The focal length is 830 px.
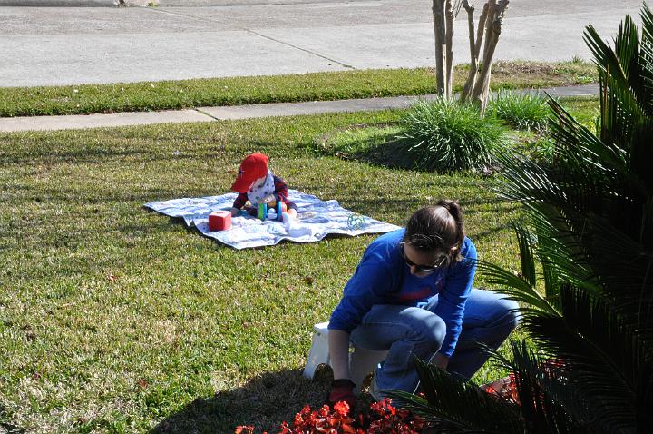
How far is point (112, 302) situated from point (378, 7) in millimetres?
19091

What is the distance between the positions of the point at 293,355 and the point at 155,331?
79 centimetres

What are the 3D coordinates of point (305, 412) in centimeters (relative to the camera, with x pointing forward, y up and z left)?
(285, -67, 7)

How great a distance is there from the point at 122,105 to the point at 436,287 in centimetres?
786

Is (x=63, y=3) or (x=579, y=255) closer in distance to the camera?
(x=579, y=255)

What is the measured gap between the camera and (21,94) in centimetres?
1092

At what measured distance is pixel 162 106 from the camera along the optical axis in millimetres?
10852

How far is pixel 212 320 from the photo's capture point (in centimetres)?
468

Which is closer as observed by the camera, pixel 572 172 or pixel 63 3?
pixel 572 172

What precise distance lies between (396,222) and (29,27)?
12.8 metres

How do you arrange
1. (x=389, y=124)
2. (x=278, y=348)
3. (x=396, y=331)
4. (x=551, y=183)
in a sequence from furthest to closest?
1. (x=389, y=124)
2. (x=278, y=348)
3. (x=396, y=331)
4. (x=551, y=183)

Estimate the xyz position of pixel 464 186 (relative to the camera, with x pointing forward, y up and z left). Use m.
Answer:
(7.74, 0.28, -1.30)

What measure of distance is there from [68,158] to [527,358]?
659 centimetres

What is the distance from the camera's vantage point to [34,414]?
3.69m

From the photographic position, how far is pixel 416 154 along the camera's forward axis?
848 centimetres

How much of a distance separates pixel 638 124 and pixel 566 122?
0.65ft

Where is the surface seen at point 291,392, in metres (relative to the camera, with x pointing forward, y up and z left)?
(3.96, -0.84, 0.17)

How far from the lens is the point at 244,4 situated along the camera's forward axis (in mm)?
22281

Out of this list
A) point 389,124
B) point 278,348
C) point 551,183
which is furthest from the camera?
point 389,124

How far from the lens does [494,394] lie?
2.77 metres

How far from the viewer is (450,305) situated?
3.63 m

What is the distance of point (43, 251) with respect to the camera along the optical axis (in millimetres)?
5711
